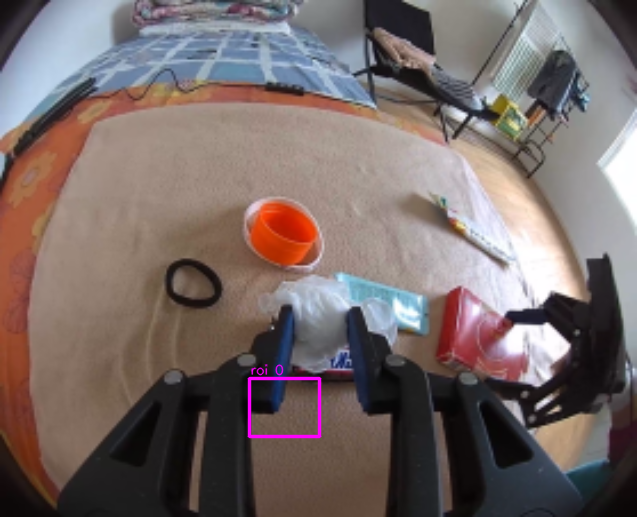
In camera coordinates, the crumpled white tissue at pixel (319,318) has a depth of 112 millimetres.
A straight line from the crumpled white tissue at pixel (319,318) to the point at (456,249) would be 228 millimetres long.
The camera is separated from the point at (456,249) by 264 millimetres.
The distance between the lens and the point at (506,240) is 342 millimetres.
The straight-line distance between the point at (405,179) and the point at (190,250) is 265 millimetres.
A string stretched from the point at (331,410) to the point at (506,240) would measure 400 millimetres.
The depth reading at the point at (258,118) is 261 millimetres.
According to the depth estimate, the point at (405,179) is 298 millimetres from the camera.
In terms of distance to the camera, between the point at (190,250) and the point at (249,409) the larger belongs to the point at (190,250).
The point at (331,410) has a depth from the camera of 139 millimetres.
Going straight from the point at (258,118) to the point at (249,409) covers 294 millimetres.
